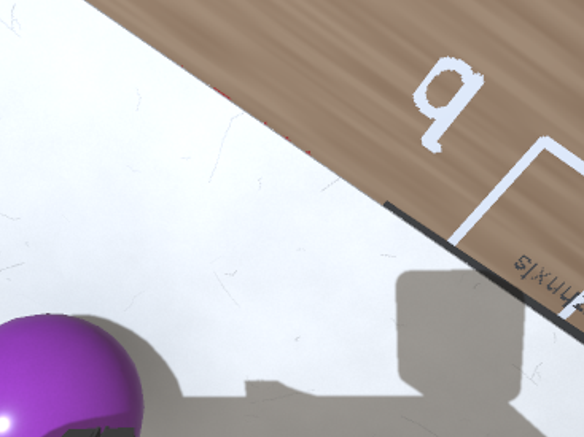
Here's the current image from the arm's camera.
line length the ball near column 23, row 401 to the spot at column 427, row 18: 15.5 centimeters.
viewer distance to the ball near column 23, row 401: 13.2 centimeters.
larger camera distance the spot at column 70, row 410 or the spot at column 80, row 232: The spot at column 80, row 232.
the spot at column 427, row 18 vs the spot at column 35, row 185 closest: The spot at column 427, row 18.
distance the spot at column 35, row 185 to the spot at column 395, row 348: 13.9 centimeters.
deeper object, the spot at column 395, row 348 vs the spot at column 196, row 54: The spot at column 395, row 348.
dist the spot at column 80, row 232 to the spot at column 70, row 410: 6.2 centimeters.
